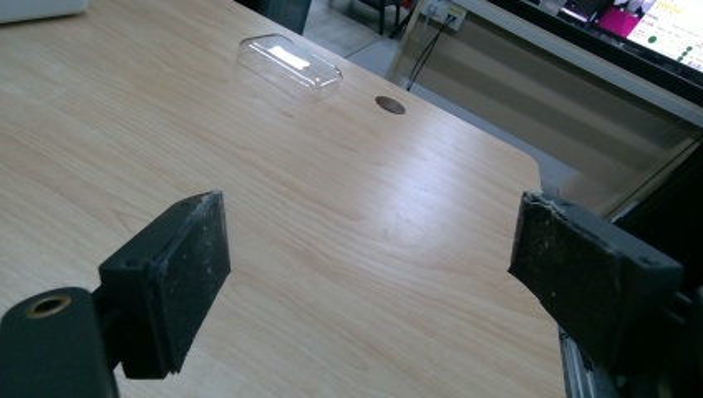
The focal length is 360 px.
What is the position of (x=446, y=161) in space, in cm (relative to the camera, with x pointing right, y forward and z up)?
(12.6, 47.2, 4.8)

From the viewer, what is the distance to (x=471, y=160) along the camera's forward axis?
1.634 feet

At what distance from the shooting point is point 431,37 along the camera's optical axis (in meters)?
1.506

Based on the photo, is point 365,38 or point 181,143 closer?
point 181,143

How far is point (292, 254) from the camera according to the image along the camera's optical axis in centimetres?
27.7

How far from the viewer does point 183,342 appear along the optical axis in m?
0.070

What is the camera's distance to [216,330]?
0.706 ft

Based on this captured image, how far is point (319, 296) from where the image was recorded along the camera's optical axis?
0.847 feet

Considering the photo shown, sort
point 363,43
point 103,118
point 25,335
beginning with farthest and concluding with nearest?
point 363,43 → point 103,118 → point 25,335

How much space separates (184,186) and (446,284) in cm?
23.3

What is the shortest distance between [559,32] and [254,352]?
63.99 inches

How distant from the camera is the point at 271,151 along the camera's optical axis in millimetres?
360

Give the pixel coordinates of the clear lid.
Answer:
[290,65]

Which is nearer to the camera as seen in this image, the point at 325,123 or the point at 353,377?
the point at 353,377

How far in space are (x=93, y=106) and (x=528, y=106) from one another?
157.2cm

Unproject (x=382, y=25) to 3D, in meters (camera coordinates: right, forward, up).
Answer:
(0.275, 3.151, 1.517)

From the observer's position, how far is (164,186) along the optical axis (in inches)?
11.07

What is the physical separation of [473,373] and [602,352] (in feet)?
0.694

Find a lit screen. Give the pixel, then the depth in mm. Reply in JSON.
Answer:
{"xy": [662, 25], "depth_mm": 1483}
